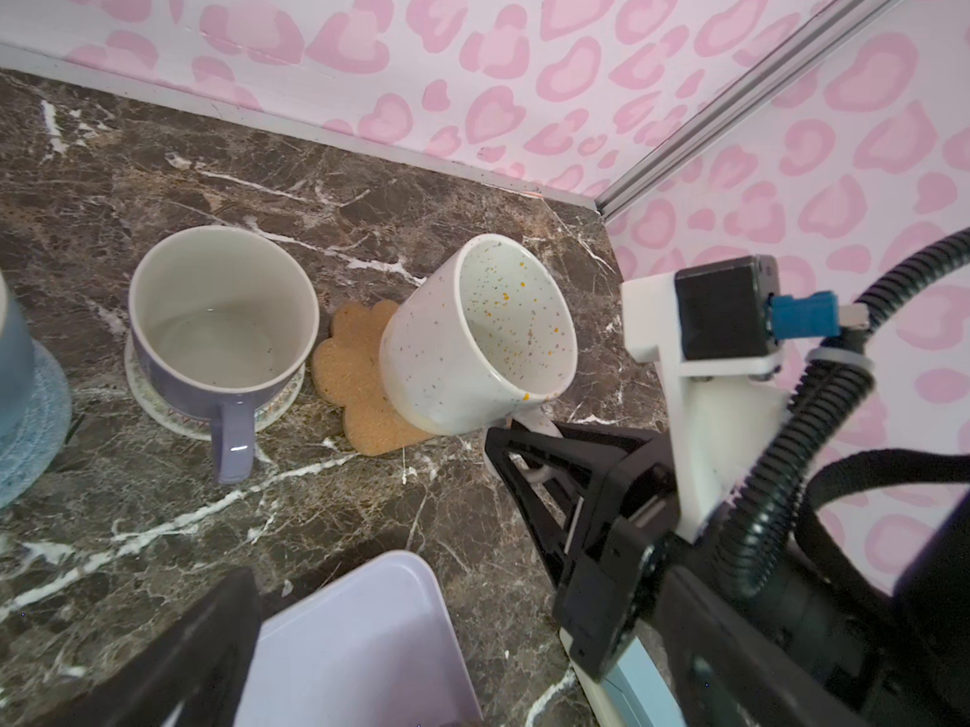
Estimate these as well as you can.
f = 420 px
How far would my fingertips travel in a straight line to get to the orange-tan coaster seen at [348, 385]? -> 24.8 cm
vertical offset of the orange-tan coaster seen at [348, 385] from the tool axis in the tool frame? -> 8.1 cm down
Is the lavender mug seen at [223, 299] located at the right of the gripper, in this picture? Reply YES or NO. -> NO
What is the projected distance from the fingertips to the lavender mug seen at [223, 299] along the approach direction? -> 20.7 cm
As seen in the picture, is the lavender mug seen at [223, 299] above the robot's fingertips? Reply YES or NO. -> YES
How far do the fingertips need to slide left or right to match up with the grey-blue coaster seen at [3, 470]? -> 22.8 cm to the left
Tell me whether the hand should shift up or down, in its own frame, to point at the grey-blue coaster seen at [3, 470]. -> down
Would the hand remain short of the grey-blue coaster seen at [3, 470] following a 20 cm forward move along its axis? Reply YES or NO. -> NO
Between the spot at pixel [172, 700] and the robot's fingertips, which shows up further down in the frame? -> the spot at pixel [172, 700]
